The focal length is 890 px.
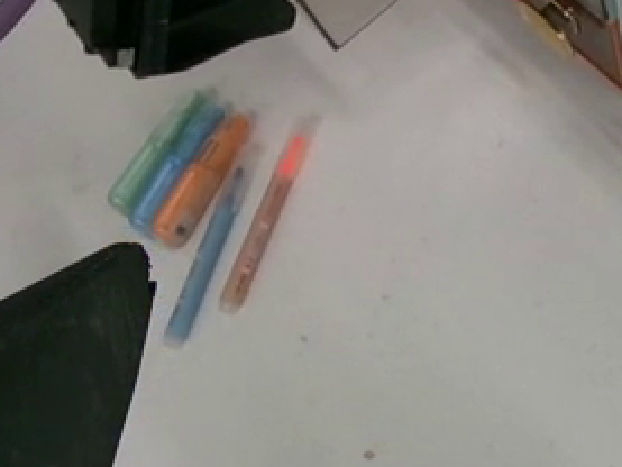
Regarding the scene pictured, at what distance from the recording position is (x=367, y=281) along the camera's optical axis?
47.5 centimetres

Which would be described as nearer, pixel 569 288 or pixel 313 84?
pixel 569 288

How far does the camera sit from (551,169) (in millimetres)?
451

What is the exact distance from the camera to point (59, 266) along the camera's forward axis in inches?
22.00

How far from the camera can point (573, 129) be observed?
1.485 feet

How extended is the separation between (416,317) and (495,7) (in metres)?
0.18

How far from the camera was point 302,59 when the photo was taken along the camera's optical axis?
1.755 ft

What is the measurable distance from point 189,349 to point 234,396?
3.9cm

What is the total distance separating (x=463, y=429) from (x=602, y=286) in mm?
97

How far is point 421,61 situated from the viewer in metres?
0.50

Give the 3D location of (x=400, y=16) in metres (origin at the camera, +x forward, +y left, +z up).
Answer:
(0.516, -0.053, 0.129)

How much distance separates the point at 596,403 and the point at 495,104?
0.17 m

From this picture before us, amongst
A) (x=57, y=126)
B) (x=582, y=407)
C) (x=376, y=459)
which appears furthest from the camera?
(x=57, y=126)

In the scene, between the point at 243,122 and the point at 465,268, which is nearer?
the point at 465,268

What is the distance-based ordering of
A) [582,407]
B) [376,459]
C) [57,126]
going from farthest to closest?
1. [57,126]
2. [376,459]
3. [582,407]

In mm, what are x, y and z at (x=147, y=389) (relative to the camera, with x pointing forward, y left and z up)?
(509, 87, -83)

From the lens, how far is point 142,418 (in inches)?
19.84

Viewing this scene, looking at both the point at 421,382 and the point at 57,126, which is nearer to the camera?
the point at 421,382

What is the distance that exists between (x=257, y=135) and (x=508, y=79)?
15.2cm

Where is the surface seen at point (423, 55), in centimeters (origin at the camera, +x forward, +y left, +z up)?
(50.2, -6.5, 10.3)

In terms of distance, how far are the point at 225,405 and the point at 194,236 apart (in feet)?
0.32

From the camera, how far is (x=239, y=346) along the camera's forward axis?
49.4 centimetres

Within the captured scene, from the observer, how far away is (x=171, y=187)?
517 millimetres
